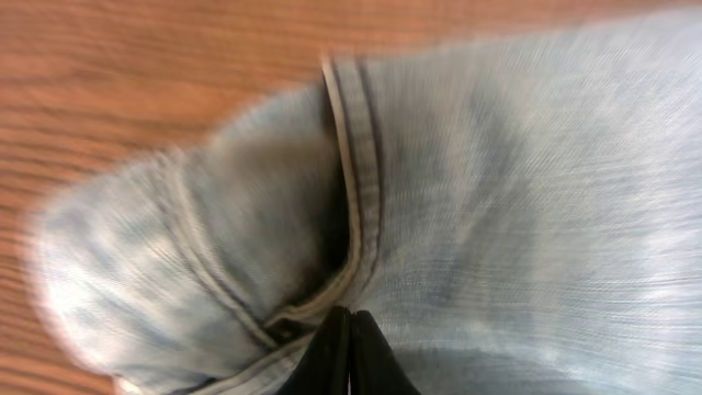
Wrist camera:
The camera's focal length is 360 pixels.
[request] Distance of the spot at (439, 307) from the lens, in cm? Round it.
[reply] Estimated at 12 cm.
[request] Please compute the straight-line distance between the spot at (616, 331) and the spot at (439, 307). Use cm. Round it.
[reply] Straight line: 6 cm.
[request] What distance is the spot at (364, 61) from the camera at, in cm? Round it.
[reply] I'd estimate 13 cm.
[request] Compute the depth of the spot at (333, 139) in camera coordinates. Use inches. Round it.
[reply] It's about 5 in away.
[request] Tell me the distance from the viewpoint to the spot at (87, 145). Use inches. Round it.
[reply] Estimated at 6 in.
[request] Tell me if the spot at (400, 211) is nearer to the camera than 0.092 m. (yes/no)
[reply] No
